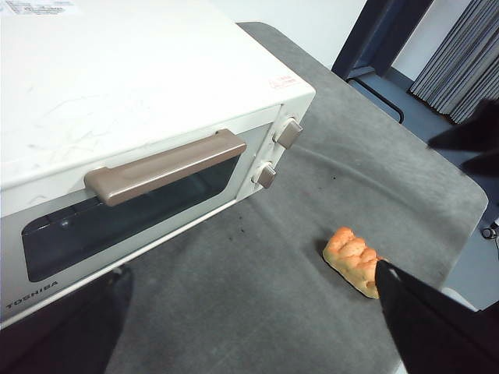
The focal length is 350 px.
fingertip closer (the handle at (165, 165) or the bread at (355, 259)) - The handle.
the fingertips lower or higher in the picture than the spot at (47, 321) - Higher.
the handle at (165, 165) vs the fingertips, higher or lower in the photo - Higher.
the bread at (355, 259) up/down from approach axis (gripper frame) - Down: 7.5 inches.
